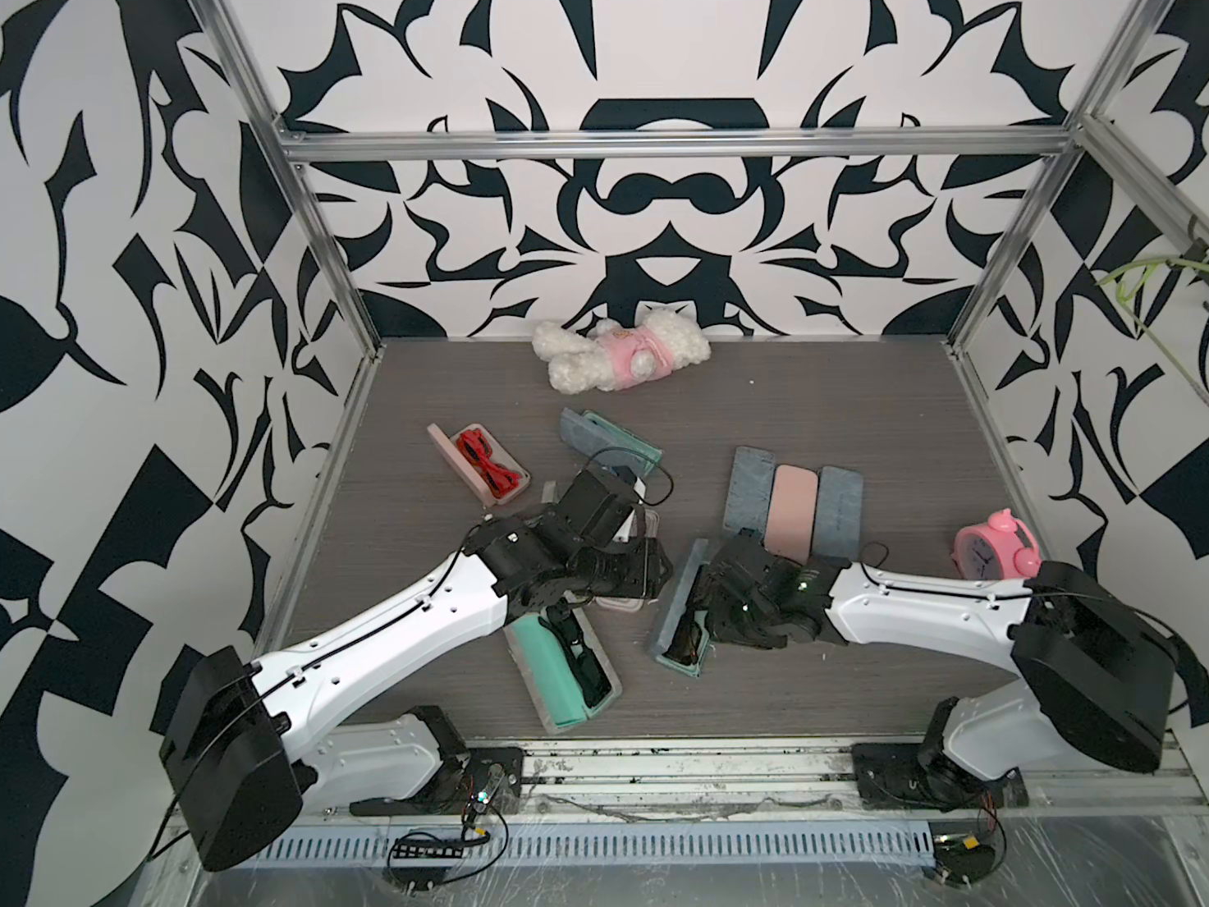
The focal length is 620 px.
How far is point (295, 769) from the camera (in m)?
0.416
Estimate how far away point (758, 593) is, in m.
0.669
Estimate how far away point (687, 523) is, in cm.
96.3
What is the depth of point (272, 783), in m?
0.385
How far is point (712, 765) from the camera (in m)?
0.767
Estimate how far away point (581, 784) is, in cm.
76.2
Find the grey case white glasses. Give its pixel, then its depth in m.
(753, 468), 1.005 m
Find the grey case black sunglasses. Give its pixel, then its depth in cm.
(684, 643), 83.9 cm
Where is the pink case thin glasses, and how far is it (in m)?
(789, 529), 0.942 m
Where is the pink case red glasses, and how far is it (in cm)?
(473, 450), 102.9 cm
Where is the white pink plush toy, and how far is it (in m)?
(612, 354), 1.079 m
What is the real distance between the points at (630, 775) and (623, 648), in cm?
15.3
